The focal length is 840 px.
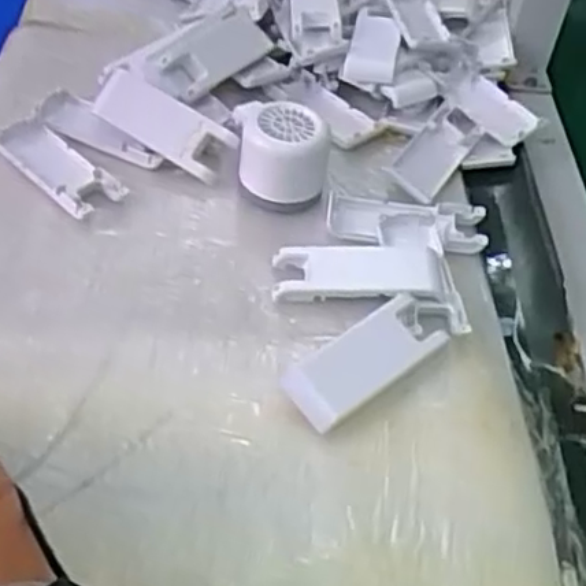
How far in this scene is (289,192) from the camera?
1.836ft

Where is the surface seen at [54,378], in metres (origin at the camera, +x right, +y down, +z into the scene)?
(-0.128, 0.046, 0.447)

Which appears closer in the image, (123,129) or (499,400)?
(499,400)

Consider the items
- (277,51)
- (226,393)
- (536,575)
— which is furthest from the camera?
(277,51)

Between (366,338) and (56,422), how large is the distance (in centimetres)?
17.7

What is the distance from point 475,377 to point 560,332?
0.077m

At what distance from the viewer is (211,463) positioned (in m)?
0.420

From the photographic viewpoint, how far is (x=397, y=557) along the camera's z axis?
0.393 metres

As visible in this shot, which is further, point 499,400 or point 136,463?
point 499,400

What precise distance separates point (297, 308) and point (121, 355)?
0.360 feet

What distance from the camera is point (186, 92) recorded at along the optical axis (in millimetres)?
628

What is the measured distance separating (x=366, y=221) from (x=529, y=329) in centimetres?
12.6

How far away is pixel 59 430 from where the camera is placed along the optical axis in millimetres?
424

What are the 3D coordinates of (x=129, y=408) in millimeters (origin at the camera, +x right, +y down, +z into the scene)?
(-86, 61, 438)

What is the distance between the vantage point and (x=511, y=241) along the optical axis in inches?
22.48

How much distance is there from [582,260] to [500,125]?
0.429 feet

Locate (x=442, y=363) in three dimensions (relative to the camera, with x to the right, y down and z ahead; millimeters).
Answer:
(85, 40, 477)

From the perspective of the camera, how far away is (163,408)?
1.445ft

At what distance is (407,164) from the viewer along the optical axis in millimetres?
600

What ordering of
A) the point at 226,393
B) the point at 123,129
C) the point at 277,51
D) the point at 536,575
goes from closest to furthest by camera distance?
the point at 536,575
the point at 226,393
the point at 123,129
the point at 277,51

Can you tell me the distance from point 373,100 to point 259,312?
0.244 m

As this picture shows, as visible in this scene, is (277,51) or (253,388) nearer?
(253,388)

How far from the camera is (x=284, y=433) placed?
0.438 meters
